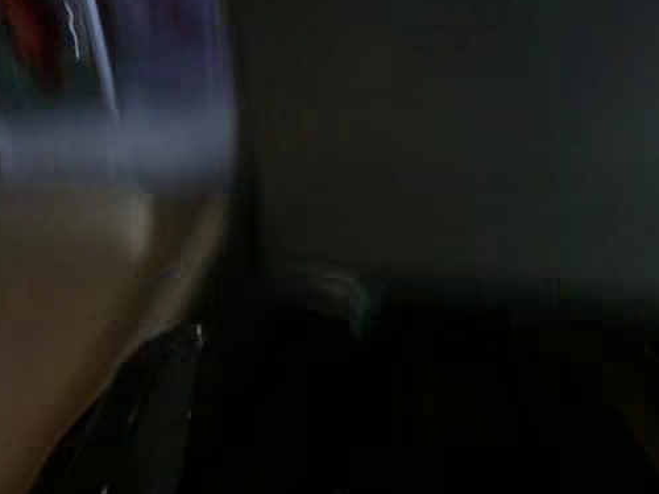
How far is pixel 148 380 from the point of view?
77 mm

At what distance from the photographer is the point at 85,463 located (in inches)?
2.63

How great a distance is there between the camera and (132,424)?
0.070 m

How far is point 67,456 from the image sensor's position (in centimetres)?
6.9

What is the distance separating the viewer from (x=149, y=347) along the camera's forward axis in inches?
3.63

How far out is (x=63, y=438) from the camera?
7.7cm

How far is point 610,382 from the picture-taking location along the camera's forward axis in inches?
3.10

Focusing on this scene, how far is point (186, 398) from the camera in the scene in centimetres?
9.3
